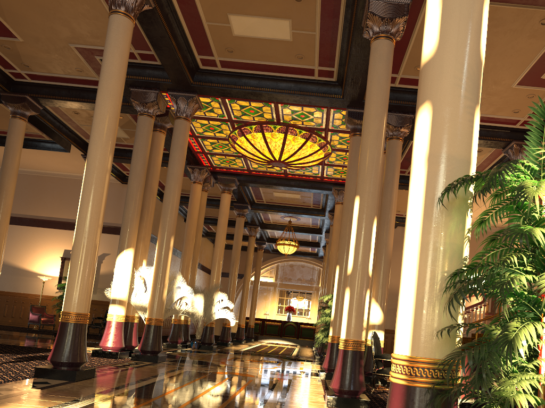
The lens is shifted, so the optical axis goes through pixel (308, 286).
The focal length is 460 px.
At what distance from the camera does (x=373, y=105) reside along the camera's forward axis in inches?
264

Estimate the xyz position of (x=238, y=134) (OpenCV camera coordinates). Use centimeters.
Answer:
(-194, -408, 1242)

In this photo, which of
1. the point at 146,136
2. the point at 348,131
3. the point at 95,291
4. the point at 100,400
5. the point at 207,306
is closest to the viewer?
the point at 100,400

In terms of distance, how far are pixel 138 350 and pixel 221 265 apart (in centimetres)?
552

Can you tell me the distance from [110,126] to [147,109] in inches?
154

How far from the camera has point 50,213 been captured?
18.6 metres

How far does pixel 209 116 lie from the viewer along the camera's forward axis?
467 inches

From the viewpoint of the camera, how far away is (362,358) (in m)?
6.44

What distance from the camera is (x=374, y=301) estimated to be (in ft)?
32.4

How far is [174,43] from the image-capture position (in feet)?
27.8

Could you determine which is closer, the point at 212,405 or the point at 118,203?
the point at 212,405

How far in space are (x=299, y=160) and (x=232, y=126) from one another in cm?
202

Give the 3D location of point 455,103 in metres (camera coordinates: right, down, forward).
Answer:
(0.76, -0.96, 2.43)

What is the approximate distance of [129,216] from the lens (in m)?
10.0

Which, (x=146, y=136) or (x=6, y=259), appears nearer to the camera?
(x=146, y=136)

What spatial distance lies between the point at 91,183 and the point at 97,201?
0.26m

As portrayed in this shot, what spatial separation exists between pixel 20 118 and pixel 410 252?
12.1 meters

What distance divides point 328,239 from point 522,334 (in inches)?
847

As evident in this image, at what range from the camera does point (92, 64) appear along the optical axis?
392 inches

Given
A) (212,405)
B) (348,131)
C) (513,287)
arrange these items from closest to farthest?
(513,287)
(212,405)
(348,131)

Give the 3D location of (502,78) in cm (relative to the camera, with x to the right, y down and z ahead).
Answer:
(371, -405, 899)

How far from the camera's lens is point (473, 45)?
2479 mm

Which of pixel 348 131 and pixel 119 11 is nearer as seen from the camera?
pixel 119 11
